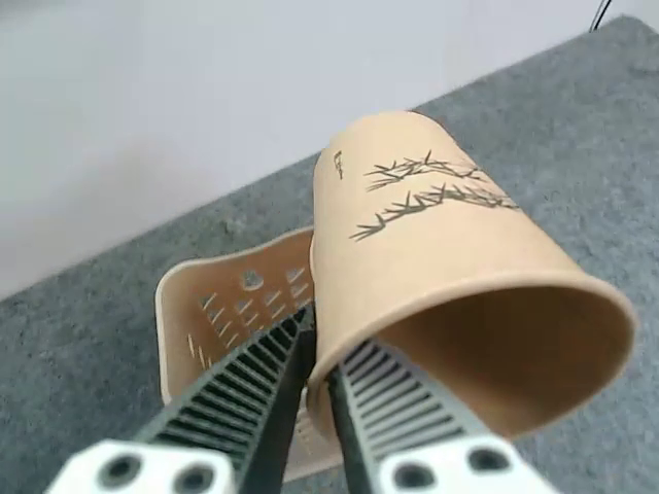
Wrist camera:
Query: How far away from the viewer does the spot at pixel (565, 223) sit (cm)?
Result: I'd estimate 40.1 cm.
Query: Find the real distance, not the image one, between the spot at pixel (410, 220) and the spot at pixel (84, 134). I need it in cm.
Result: Roughly 31.8 cm.
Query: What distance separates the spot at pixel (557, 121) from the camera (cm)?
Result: About 47.2 cm.
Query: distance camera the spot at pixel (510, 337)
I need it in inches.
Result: Estimated at 5.6 in.
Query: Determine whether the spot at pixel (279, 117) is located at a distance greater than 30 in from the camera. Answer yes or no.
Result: No.
